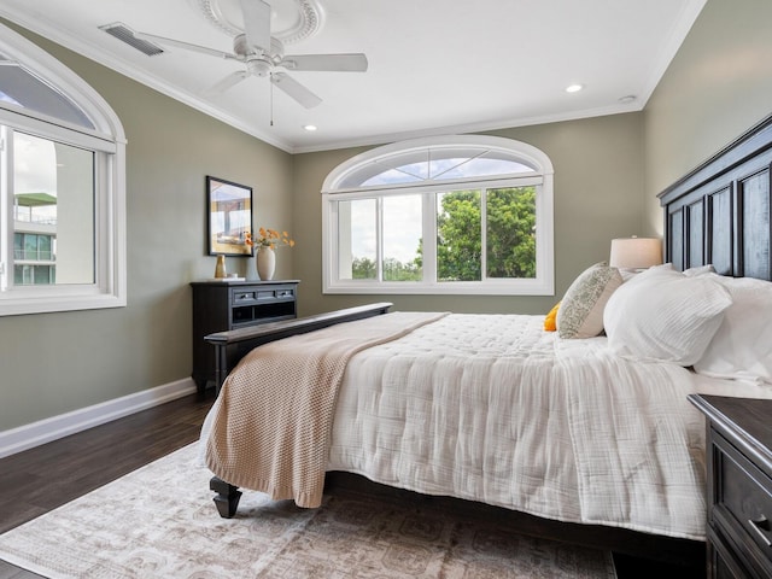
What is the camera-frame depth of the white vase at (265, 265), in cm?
449.2
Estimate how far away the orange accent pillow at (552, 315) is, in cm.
250.8
